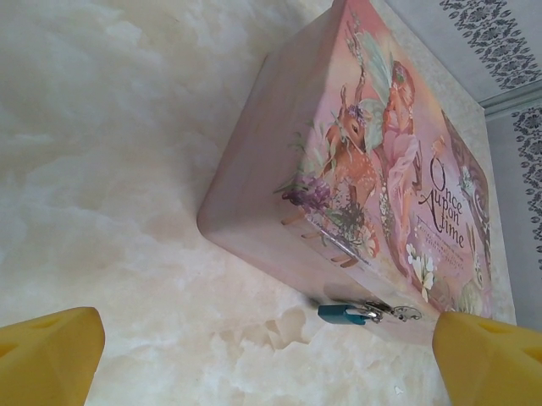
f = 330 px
(1) Approach-axis distance from fingertips to the teal padlock at (343, 315), please. Tell me briefly.
Solution: Approx. 10.2 centimetres.
(2) Is the teal padlock at (343, 315) leftward or rightward of the gripper? Tell me briefly.
Solution: Right for the teal padlock at (343, 315).
